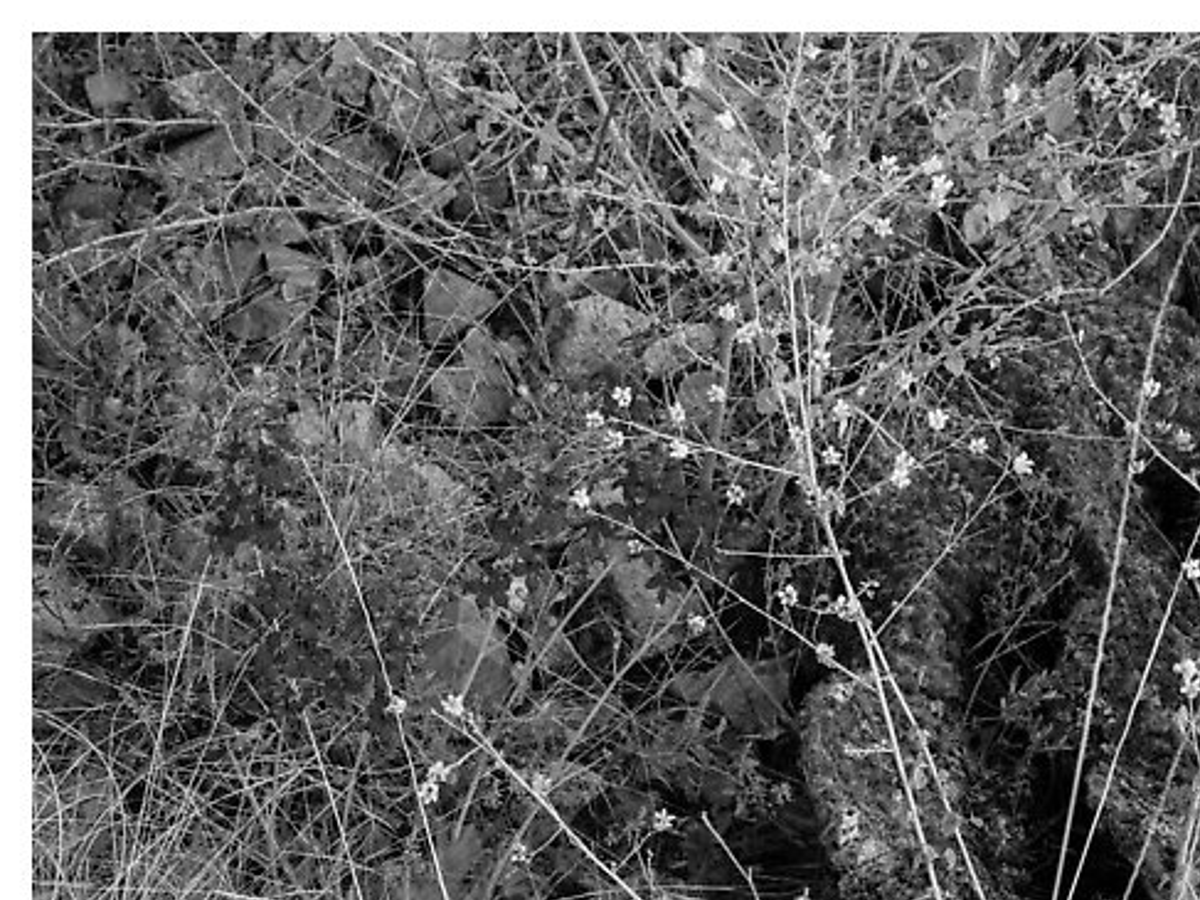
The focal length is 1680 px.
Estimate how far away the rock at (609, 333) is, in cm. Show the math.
Edges: (558, 338), (646, 338)
Physical span ≈ 15.5 cm
Span in the image = 646 − 558 = 88 px
Depth = focal length × physical span / span in the image = 1680 × 15.5 / 88 = 295.9 cm
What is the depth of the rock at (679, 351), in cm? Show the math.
Edges: (642, 364), (717, 332)
Physical span ≈ 14.1 cm
Span in the image = √((717 − 642)² + (364 − 332)²) = 82 px
Depth = focal length × physical span / span in the image = 1680 × 14.1 / 82 = 288.9 cm
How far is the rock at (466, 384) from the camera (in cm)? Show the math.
Edges: (476, 326), (475, 430)
Physical span ≈ 18.5 cm
Span in the image = √((476 − 475)² + (430 − 326)²) = 104 px
Depth = focal length × physical span / span in the image = 1680 × 18.5 / 104 = 298.8 cm
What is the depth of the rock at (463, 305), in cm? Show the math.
Edges: (420, 301), (498, 301)
Physical span ≈ 14.1 cm
Span in the image = 498 − 420 = 78 px
Depth = focal length × physical span / span in the image = 1680 × 14.1 / 78 = 303.7 cm
